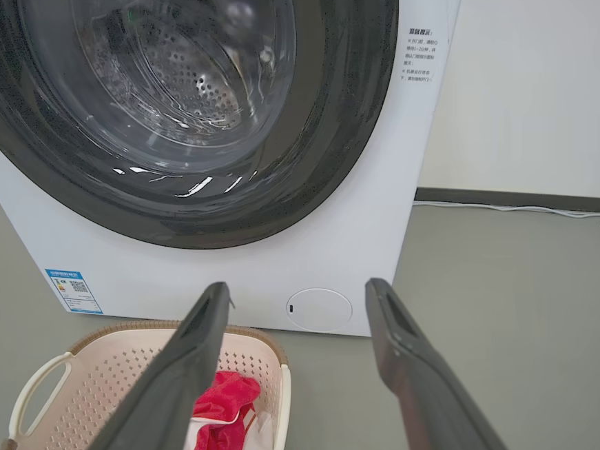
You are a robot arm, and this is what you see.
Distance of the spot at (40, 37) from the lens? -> 40.5 cm.
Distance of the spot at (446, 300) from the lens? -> 71.0 cm.
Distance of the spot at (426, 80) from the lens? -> 38.9 cm.
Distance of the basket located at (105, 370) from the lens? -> 48.0 cm.
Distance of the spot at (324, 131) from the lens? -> 40.9 cm.
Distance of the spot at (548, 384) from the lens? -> 54.3 cm.
